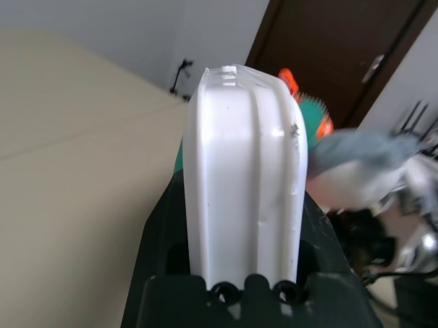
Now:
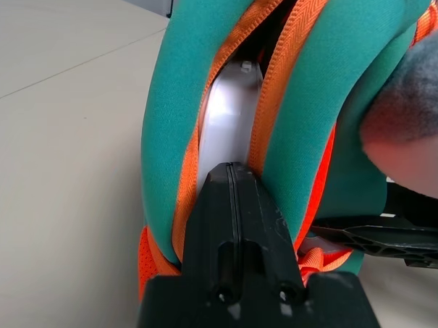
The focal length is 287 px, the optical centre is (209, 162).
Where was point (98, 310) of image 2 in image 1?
[125, 285]
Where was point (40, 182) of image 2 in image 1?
[86, 200]
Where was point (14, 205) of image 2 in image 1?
[69, 213]
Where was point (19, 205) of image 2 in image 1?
[72, 213]
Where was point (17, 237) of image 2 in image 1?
[71, 233]
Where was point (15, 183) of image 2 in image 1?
[69, 199]
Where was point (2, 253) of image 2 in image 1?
[63, 241]
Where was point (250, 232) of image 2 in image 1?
on the gripper
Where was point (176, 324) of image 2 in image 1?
on the gripper
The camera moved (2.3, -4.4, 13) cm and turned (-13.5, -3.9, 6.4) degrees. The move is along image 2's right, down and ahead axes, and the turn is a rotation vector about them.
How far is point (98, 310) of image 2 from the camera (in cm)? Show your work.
Same point in image 1: (125, 285)
Lens distortion: small
With the camera's turn undone = (125, 285) rotated by (13.5, 3.9, -6.4) degrees = (160, 217)
Shift in y = 217 - 310 = -93 px
Pixels from centre = 217 - 162 = 55 px
Depth = (focal length × move down - pixels from centre × move ahead) / shift = (287 × (-4.4) - 55 × 13) / (-93) = (-1262.8 - 715) / (-93) = -1977.8 / (-93) = 21.3 cm
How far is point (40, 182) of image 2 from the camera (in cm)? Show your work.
Same point in image 1: (86, 200)
Lens distortion: small
With the camera's turn undone = (86, 200) rotated by (13.5, 3.9, -6.4) degrees = (111, 144)
Shift in x = 111 - 40 = 71 px
Pixels from centre = 111 - 209 = -98 px
Depth = (focal length × move right - pixels from centre × move ahead) / shift = (287 × 2.3 - (-98) × 13) / 71 = (660.1 - (-1274)) / 71 = 1934.1 / 71 = 27.2 cm
